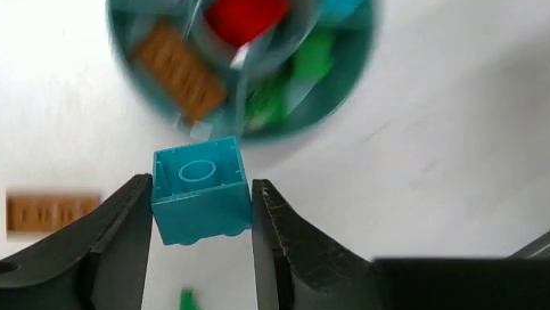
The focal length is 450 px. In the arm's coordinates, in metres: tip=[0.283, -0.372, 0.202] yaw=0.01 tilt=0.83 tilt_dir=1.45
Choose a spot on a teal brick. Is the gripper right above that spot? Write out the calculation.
Teal brick: at (198, 184)
Going straight down, the gripper lands at: (202, 188)
Offset right in the image: about -0.001 m
Offset up in the image: about 0.001 m
Image right, in the arm's axes = (cos(yaw), sin(yaw)) = (cos(0.01), sin(0.01)) = (1.000, 0.010)
Image up, in the arm's axes = (-sin(yaw), cos(yaw)) = (-0.010, 1.000)
Move = offset right * image right + offset up * image up = -0.001 * (1.000, 0.010) + 0.001 * (-0.010, 1.000) = (-0.001, 0.001) m
Target = tip + move = (0.283, -0.372) + (-0.001, 0.001) = (0.282, -0.371) m
Distance to move = sqrt((-0.001)^2 + 0.001^2) = 0.001 m
Lined up (within 0.02 m)? 0.001 < 0.02, so yes
